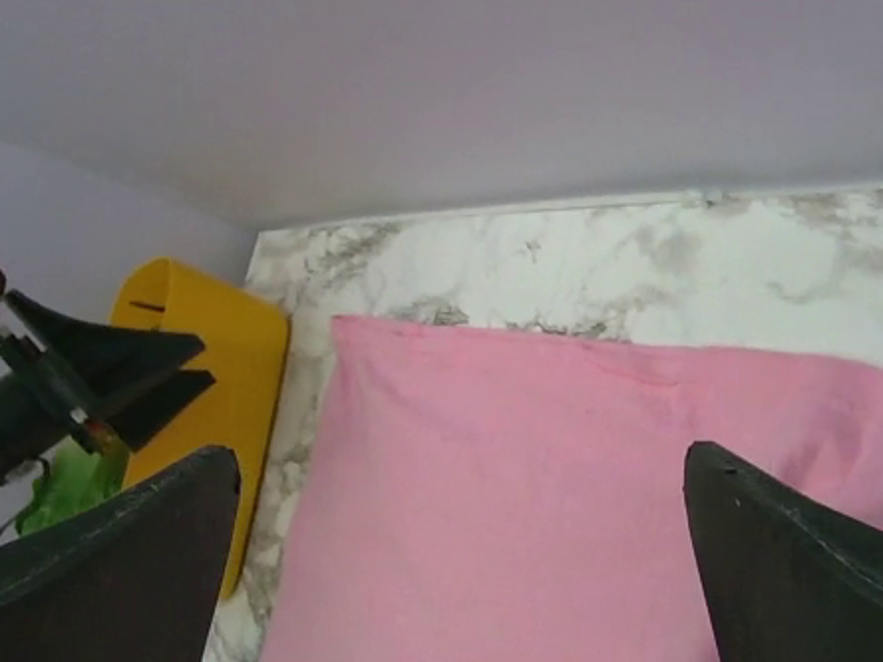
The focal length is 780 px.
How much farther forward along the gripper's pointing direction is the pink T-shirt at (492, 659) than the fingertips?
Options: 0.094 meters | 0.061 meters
0.061 meters
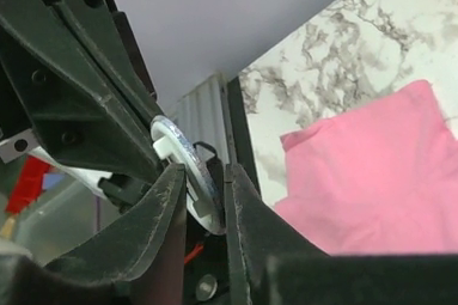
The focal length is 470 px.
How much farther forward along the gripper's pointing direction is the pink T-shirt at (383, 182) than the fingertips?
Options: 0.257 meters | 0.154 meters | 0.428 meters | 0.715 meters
0.154 meters
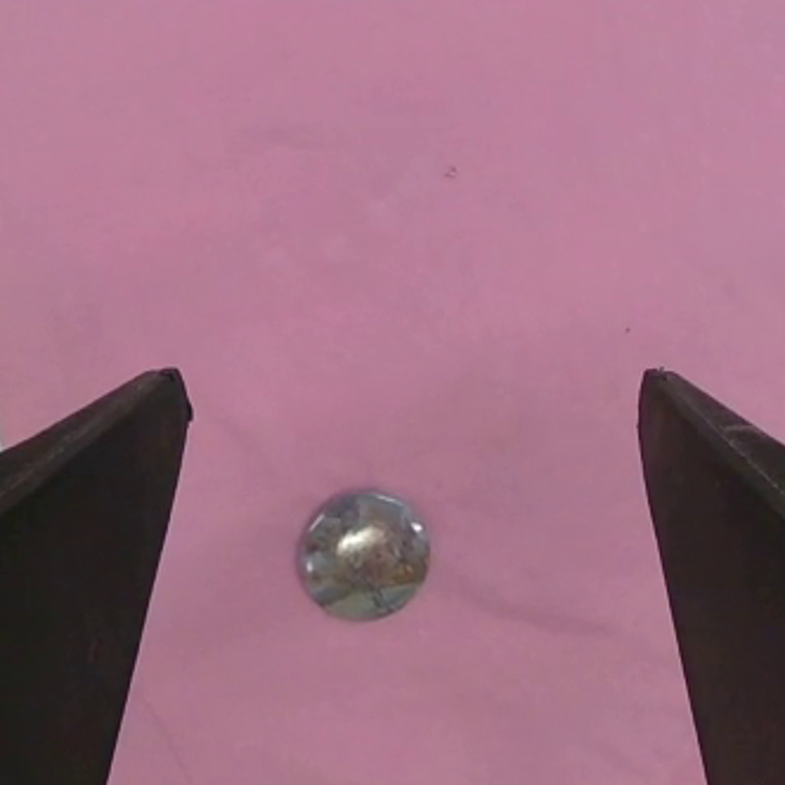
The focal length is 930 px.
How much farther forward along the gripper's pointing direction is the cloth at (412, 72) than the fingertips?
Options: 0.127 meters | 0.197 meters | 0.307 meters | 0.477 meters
0.197 meters
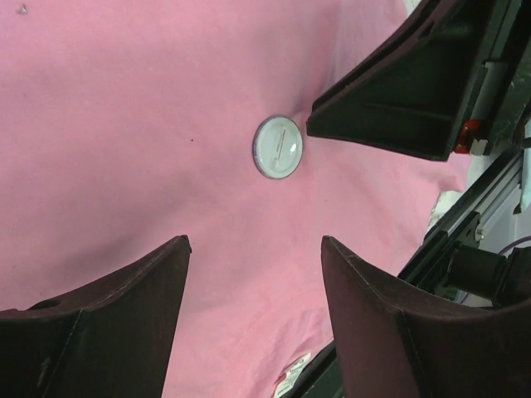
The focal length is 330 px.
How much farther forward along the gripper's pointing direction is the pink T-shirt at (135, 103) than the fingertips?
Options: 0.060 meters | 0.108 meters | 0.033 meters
0.060 meters
